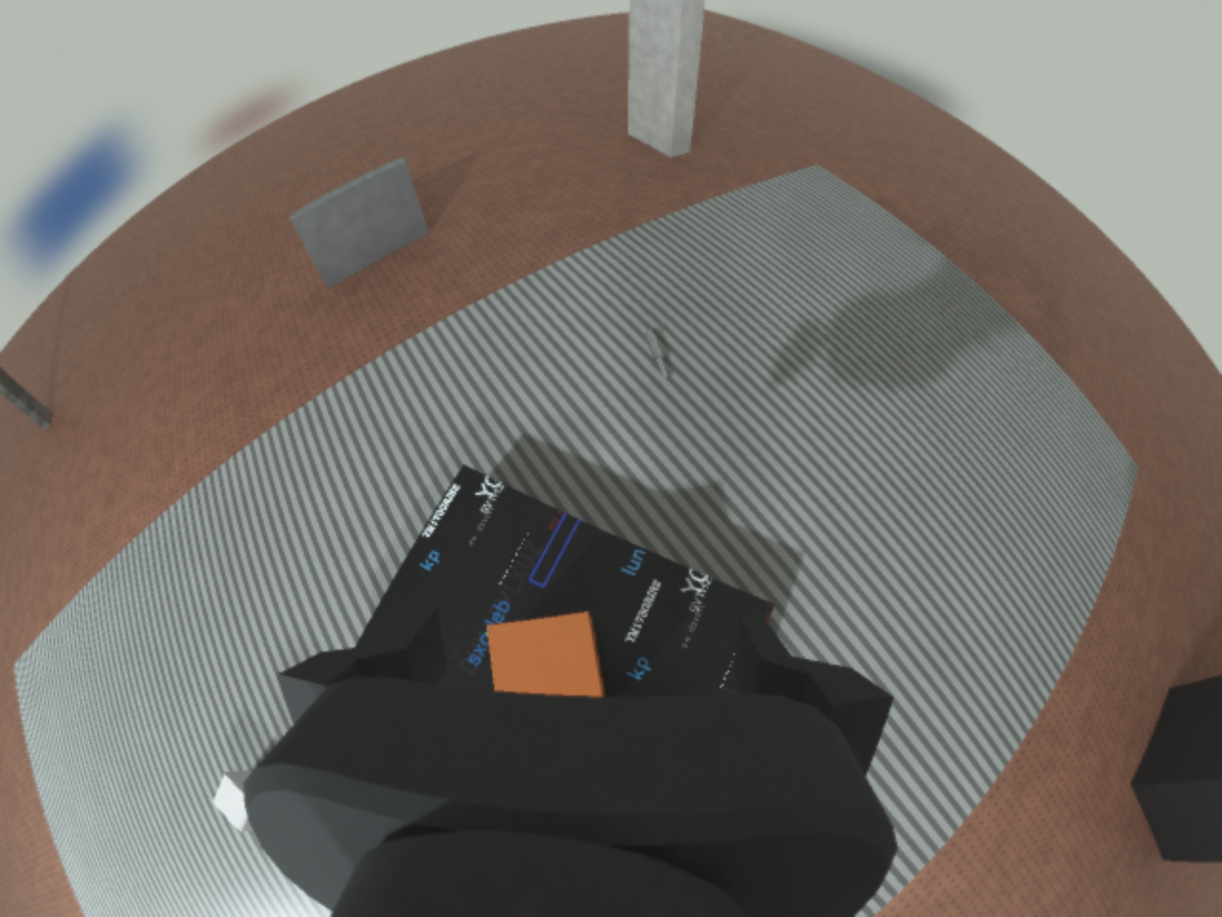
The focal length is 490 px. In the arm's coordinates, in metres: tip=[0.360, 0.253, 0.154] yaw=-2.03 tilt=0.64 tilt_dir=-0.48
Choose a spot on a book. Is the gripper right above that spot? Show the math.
Book: pixel (562, 570)
Spot straight below the gripper: (596, 663)
Gap right in the image ≈ -0.023 m
Gap up in the image ≈ 0.055 m
Image right, in the arm's axes = (cos(yaw), sin(yaw)) = (cos(-2.03), sin(-2.03)) = (-0.443, -0.896)
Image up, in the arm's axes = (-sin(yaw), cos(yaw)) = (0.896, -0.443)
Move = gap right * image right + gap up * image up = -0.023 * (-0.443, -0.896) + 0.055 * (0.896, -0.443) = (0.059, -0.004) m
Target = tip + move = (0.360, 0.253) + (0.059, -0.004) = (0.419, 0.249) m
Distance to move = sqrt(0.059^2 + (-0.004)^2) = 0.059 m
Lined up (within 0.02 m)? 0.059 >= 0.02, so no
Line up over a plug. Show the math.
Plug: pixel (655, 352)
Spot straight below the gripper: (596, 663)
Gap right in the image ≈ 0.037 m
Gap up in the image ≈ 0.229 m
Image right, in the arm's axes = (cos(yaw), sin(yaw)) = (cos(-2.03), sin(-2.03)) = (-0.443, -0.896)
Image up, in the arm's axes = (-sin(yaw), cos(yaw)) = (0.896, -0.443)
Move = gap right * image right + gap up * image up = 0.037 * (-0.443, -0.896) + 0.229 * (0.896, -0.443) = (0.189, -0.135) m
Target = tip + move = (0.360, 0.253) + (0.189, -0.135) = (0.549, 0.118) m
Distance to move = sqrt(0.189^2 + (-0.135)^2) = 0.232 m
Already lined up (within 0.02 m)? 0.232 >= 0.02, so no
